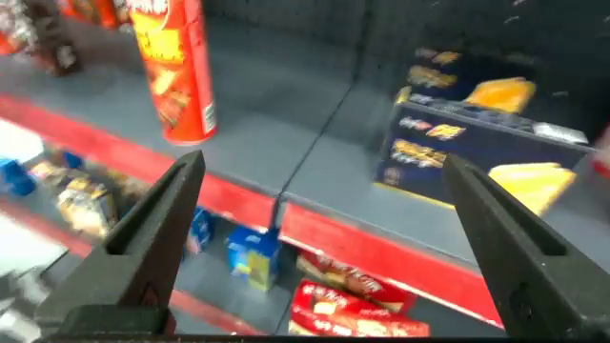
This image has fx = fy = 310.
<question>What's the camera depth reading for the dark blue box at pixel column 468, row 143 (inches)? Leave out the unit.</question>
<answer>12.0</answer>
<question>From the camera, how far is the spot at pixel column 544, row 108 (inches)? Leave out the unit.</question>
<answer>18.8</answer>
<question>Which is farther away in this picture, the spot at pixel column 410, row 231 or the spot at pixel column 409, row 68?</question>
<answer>spot at pixel column 409, row 68</answer>
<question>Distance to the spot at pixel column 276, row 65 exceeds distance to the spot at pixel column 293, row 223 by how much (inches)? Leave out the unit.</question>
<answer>8.6</answer>
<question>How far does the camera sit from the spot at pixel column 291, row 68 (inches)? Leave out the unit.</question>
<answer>22.1</answer>
